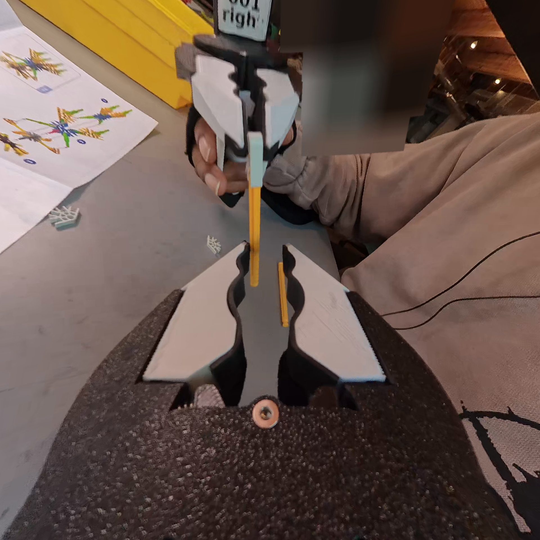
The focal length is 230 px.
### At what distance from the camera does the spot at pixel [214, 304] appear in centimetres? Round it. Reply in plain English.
Estimated at 9 cm.

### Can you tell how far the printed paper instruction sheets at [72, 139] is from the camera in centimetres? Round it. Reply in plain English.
Approximately 22 cm.

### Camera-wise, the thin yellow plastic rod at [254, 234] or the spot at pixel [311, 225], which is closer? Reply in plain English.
The thin yellow plastic rod at [254, 234] is closest.

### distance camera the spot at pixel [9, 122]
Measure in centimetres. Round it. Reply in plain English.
Roughly 19 cm from the viewpoint.

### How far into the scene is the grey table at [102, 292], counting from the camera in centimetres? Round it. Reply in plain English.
Roughly 16 cm.

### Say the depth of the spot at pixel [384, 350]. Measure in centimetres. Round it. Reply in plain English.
I'd say 7 cm.

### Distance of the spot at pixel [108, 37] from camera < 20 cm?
no

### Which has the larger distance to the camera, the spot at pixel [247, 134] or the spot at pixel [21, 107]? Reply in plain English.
Probably the spot at pixel [21, 107].

